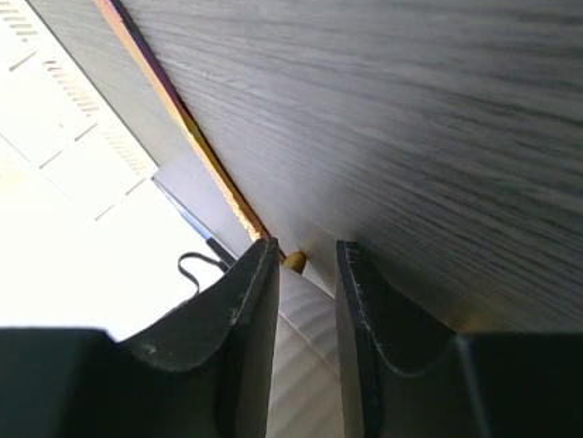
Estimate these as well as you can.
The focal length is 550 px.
Work out how far the spot at 534,311 is from the camera's viewpoint. Report lengths in metres. Roughly is fine. Number only.
0.09
Using depth, how far is the spot at 534,311 from the spot at 576,52? Report lengths in metres. Roughly is fine. Number only.
0.05
what depth is the spot at 397,331 at
Report lengths in metres. Roughly is fine. Number only.
0.08
Tell me how far it is between the spot at 462,212 and the spot at 446,332. Report lengths in metres. Roughly is fine. Number only.
0.02
